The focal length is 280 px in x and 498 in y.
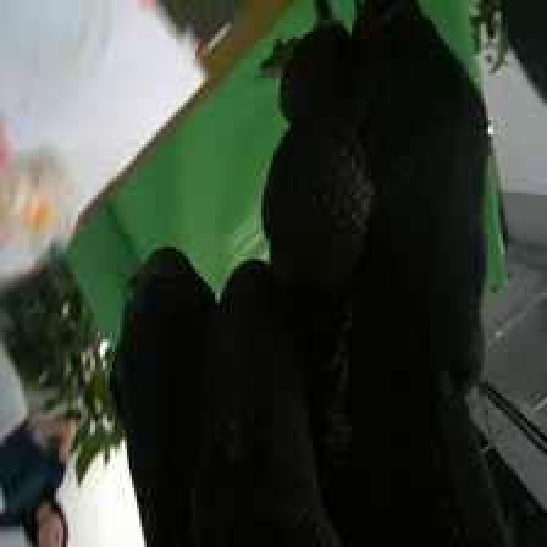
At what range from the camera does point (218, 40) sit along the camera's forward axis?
1.053 feet

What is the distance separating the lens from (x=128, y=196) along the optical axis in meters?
1.319

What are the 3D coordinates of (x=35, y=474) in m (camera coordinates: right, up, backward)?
(-1.584, -0.753, -1.801)

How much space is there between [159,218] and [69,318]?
1647 millimetres

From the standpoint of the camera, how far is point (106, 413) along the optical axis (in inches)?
97.79

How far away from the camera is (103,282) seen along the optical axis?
1311 mm

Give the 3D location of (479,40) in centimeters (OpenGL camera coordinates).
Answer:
(171.6, 109.6, -230.2)

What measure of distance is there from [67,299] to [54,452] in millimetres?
796

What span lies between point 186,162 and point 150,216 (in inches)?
9.39

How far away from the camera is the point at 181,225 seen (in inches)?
54.19

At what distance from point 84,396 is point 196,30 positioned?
2774mm

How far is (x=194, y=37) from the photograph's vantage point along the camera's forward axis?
273 millimetres

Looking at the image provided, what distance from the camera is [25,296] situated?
2220 millimetres

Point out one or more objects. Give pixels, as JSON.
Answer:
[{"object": "small green leaf", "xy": [277, 57]}]

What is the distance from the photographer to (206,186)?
135.3cm
